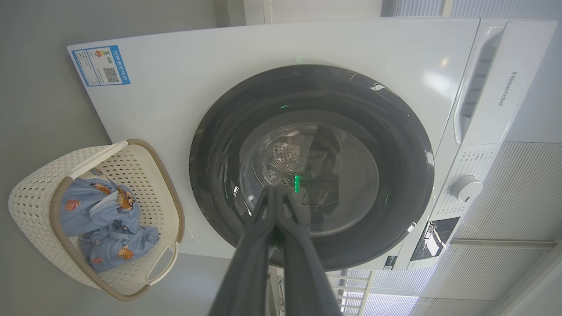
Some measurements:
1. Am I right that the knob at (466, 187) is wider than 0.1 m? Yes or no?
No
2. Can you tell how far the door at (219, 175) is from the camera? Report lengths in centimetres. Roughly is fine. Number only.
42
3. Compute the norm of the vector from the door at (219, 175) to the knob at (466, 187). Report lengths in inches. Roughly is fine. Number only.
18
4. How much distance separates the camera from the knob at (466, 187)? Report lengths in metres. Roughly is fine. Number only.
0.39
